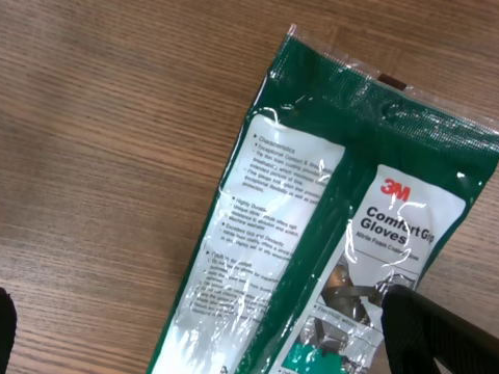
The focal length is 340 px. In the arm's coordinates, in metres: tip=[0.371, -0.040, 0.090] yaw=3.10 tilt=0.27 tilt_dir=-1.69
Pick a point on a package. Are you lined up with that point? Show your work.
Package: at (359, 170)
Where the gripper would land: (201, 213)
Error right in the picture ~ 0.083 m
Error up in the picture ~ 0.027 m
Picture right, in the arm's axes = (cos(yaw), sin(yaw)) = (cos(3.10), sin(3.10)) = (-0.999, 0.042)
Picture up, in the arm's axes = (-sin(yaw), cos(yaw)) = (-0.042, -0.999)
Move = error right * picture right + error up * picture up = 0.083 * (-0.999, 0.042) + 0.027 * (-0.042, -0.999) = (-0.084, -0.023) m
New position = tip + move = (0.371, -0.040) + (-0.084, -0.023) = (0.287, -0.063) m
Length of the move = sqrt((-0.084)**2 + (-0.023)**2) = 0.087 m
Lined up (within 0.02 m)? 0.087 >= 0.02, so no
